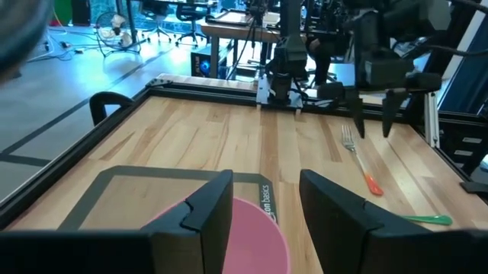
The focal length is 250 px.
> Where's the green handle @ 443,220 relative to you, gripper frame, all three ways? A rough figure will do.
Right 305 millimeters, down 199 millimeters, forward 227 millimeters
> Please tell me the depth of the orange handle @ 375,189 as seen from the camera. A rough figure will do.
About 438 millimeters
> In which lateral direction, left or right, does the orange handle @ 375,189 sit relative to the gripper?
Right
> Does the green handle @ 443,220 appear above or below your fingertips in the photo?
Below
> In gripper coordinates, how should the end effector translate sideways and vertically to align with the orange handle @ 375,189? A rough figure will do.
Right 221 millimeters, down 179 millimeters
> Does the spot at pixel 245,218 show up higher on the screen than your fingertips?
No
